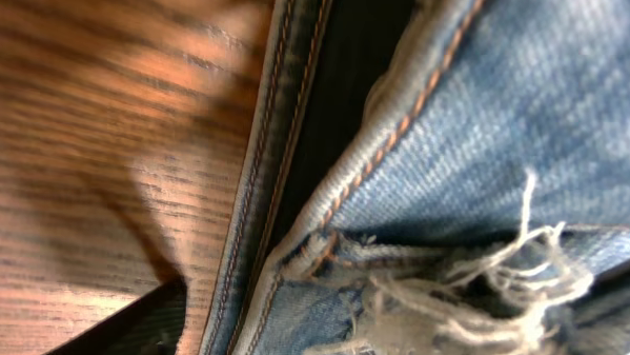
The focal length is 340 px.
pixel [86, 176] camera range: 0.07 meters
Euclidean pixel [86, 176]–pixel [568, 193]: 0.10 meters
pixel [399, 34] ↔ pixel [531, 131] distance: 0.03 meters
pixel [568, 193] depth: 0.07 meters
measured depth of pixel [399, 34]: 0.06 meters
range to pixel [531, 131]: 0.07 meters
pixel [218, 189] depth (from camera): 0.08 meters
